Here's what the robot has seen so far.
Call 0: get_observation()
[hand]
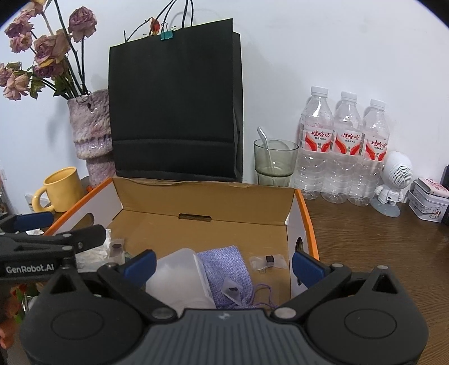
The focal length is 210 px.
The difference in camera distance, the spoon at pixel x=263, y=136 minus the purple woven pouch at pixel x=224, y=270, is 167 mm.
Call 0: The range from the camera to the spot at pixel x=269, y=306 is 211 mm.
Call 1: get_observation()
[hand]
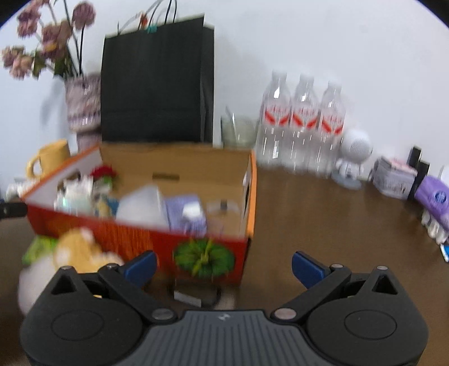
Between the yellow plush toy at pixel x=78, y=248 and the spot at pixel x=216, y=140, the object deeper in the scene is the spot at pixel x=216, y=140.
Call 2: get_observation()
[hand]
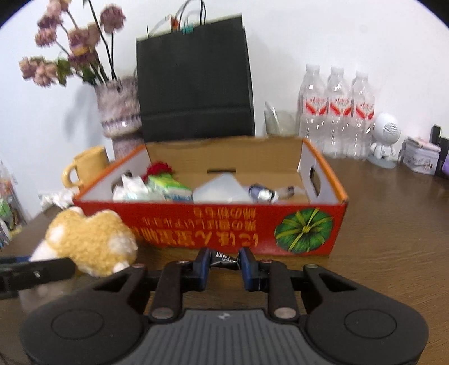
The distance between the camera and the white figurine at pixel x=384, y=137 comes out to 379 mm.
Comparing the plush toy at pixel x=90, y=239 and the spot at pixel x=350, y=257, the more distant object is the spot at pixel x=350, y=257.
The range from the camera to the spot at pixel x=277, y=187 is 345 mm.
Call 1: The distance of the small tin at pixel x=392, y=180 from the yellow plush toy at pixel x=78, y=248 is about 604 mm.
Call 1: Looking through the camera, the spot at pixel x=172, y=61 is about 319 mm away.
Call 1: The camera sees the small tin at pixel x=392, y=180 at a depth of 390 mm.
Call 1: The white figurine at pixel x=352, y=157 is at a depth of 405 mm.
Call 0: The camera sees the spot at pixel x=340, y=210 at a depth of 377 mm.
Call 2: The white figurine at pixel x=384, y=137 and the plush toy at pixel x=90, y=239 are 577 mm apart.
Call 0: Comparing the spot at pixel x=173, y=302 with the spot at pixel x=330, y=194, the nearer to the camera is the spot at pixel x=173, y=302.
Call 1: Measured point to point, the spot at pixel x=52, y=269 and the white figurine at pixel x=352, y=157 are 550 mm apart.
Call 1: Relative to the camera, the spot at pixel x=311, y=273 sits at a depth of 104 mm.
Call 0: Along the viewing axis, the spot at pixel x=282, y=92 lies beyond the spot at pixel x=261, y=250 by 73 mm.
